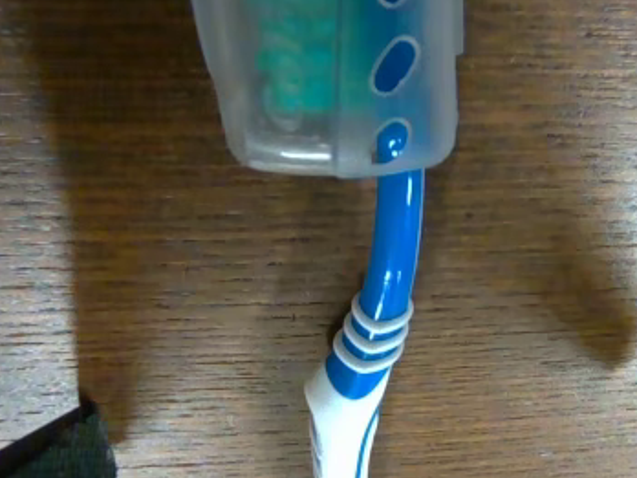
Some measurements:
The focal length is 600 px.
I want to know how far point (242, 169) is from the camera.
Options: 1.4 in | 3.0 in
3.0 in

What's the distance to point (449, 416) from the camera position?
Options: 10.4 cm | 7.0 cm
10.4 cm

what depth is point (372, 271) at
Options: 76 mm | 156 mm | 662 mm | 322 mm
76 mm

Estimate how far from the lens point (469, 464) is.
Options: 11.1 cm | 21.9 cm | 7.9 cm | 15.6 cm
11.1 cm

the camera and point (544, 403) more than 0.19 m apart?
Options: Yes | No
No

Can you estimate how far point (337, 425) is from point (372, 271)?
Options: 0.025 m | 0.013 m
0.025 m

